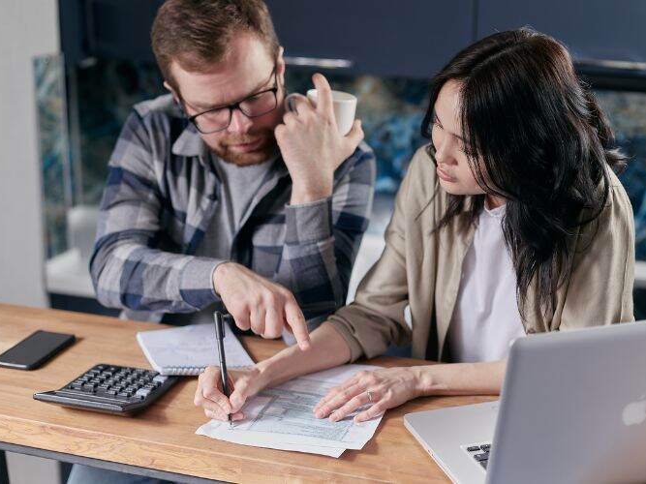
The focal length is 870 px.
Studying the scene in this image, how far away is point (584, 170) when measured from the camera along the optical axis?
1.40 metres

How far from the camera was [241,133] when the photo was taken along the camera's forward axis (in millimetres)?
1741

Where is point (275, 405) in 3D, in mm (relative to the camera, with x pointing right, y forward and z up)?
(-74, 1349, -253)

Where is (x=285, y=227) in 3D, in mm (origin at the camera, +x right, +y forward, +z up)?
(-79, 1813, 29)

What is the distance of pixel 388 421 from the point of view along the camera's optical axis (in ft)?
4.32

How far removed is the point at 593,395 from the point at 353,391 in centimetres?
43

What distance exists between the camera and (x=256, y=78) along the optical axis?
66.8 inches

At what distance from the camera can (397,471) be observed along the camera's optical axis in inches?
46.5

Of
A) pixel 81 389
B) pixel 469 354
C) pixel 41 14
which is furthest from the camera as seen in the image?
pixel 41 14

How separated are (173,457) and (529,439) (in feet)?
1.64

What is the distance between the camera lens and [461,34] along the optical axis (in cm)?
238

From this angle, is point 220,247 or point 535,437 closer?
point 535,437

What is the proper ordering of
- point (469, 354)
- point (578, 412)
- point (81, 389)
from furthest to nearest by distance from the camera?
point (469, 354), point (81, 389), point (578, 412)

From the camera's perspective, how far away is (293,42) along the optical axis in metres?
2.52

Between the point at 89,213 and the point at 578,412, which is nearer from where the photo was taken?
the point at 578,412

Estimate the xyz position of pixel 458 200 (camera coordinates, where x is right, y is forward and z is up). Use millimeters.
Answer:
(251, 1604, 76)

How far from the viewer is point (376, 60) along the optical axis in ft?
8.05

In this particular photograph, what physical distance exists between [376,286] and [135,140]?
2.07ft

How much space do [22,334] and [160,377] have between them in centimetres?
35

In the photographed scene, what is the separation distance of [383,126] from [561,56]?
1.53 meters

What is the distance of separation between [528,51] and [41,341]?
0.97 metres

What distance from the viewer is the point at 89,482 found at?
5.21 feet

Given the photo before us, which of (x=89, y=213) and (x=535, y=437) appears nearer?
(x=535, y=437)
